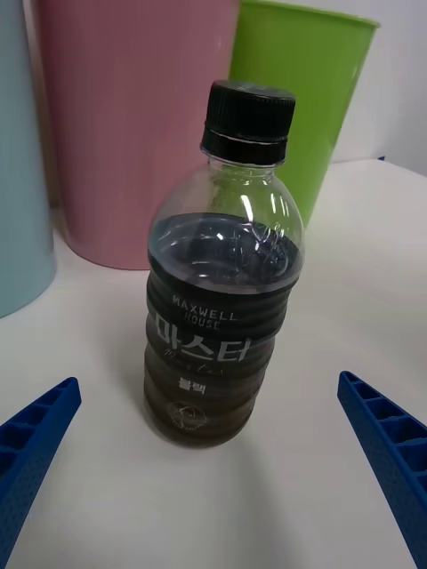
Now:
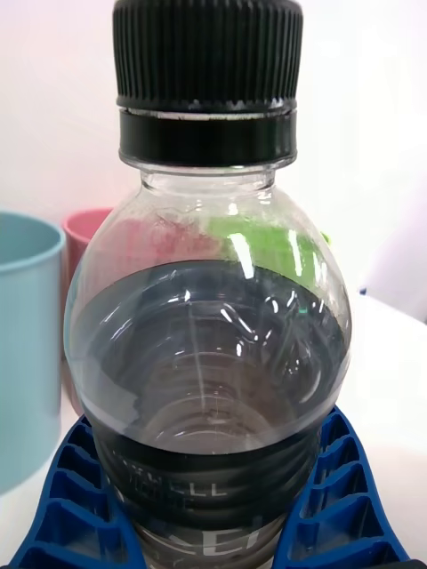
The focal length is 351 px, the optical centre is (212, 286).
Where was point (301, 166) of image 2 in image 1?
out of view
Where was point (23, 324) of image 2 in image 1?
out of view
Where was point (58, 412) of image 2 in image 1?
[50, 235]
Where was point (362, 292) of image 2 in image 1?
[382, 156]
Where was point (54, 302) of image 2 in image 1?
[19, 46]
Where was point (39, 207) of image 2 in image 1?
out of view
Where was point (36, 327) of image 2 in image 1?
out of view
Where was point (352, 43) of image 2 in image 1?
out of view
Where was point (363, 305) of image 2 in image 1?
[384, 166]
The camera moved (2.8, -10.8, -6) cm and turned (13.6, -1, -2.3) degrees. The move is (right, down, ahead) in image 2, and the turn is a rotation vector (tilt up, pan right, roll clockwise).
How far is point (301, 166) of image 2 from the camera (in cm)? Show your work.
Same point in image 1: out of view, so can't triangulate
Estimated depth: about 60.3 cm
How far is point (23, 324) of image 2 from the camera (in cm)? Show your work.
Same point in image 1: out of view, so can't triangulate
Estimated depth: about 26.6 cm
